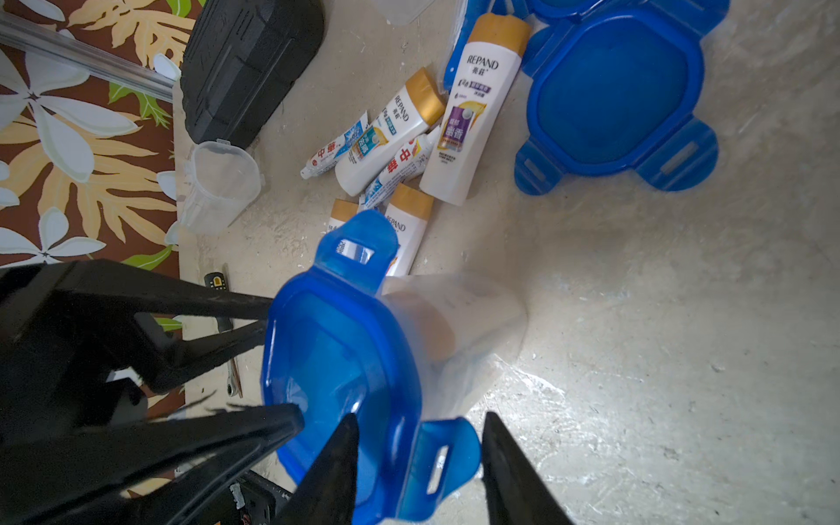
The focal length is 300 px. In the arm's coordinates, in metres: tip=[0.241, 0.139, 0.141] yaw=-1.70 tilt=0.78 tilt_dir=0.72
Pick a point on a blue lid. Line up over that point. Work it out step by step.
Blue lid: pixel (614, 68)
Spot straight below the gripper: (419, 429)
Gap right in the picture ≈ 0.046 m
Gap up in the picture ≈ 0.156 m
Picture right, in the arm's axes = (cos(yaw), sin(yaw)) = (cos(-1.70), sin(-1.70)) = (-0.129, -0.992)
Picture up, in the arm's axes = (-sin(yaw), cos(yaw)) = (0.992, -0.129)
Move = gap right × picture right + gap up × picture up = 0.046 × (-0.129, -0.992) + 0.156 × (0.992, -0.129) = (0.149, -0.066) m
Target = tip + move = (0.241, 0.139) + (0.149, -0.066) = (0.390, 0.073) m
Length of the move = √(0.149² + (-0.066)²) = 0.163 m
Lined up before moving (within 0.02 m)? 0.163 ≥ 0.02, so no
